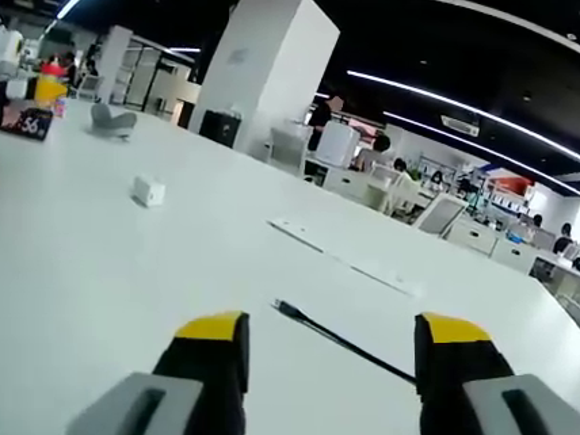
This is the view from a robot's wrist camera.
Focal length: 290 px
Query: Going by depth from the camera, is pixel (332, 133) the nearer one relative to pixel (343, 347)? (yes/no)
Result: no
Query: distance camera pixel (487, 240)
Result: around 6.2 feet
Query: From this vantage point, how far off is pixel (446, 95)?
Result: around 13.2 feet
